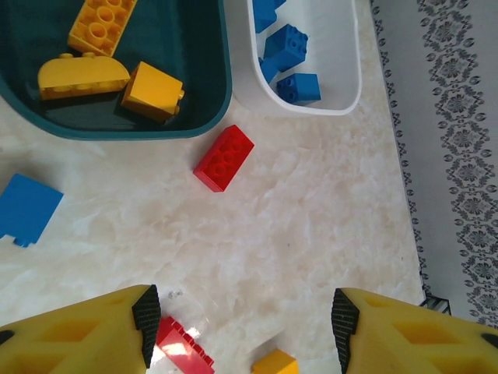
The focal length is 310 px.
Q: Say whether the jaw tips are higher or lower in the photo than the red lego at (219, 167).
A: Lower.
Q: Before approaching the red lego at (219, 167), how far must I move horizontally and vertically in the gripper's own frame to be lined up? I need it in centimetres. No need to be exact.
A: 3 centimeters to the left, 4 centimeters down.
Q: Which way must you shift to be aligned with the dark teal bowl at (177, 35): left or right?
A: Left.
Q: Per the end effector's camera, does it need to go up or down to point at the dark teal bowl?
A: Up.
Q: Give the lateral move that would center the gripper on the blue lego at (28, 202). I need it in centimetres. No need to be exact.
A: 15 centimeters to the left.
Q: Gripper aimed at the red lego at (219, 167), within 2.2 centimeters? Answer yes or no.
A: No.
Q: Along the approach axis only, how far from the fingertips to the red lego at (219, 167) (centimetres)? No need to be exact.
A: 21 centimeters.
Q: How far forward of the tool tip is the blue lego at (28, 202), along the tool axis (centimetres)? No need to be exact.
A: 11 centimeters.
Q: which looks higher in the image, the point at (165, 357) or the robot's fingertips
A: The robot's fingertips.
